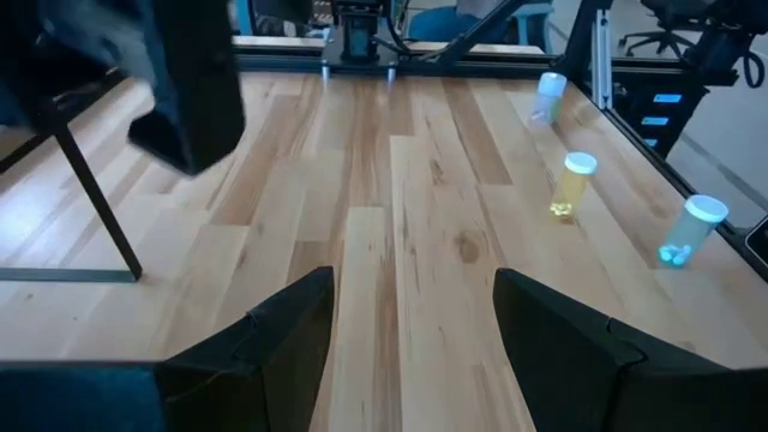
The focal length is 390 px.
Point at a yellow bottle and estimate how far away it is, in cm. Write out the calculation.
Position in the image: (580, 161)
Endpoints: (562, 218), (584, 152)
Size in pixels = √((584 - 562)² + (218 - 152)²) = 70 px
Physical size ≈ 6.8 cm
Distance from the camera = focal length × physical size / size in pixels = 390 × 6.8 / 70 = 37.9 cm
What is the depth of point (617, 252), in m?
0.35
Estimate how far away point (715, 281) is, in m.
0.33
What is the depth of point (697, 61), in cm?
66.7
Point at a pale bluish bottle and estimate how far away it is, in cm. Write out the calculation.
Position in the image: (705, 211)
Endpoints: (661, 261), (714, 199)
Size in pixels = √((714 - 661)² + (261 - 199)²) = 82 px
Physical size ≈ 6.6 cm
Distance from the camera = focal length × physical size / size in pixels = 390 × 6.6 / 82 = 31.4 cm
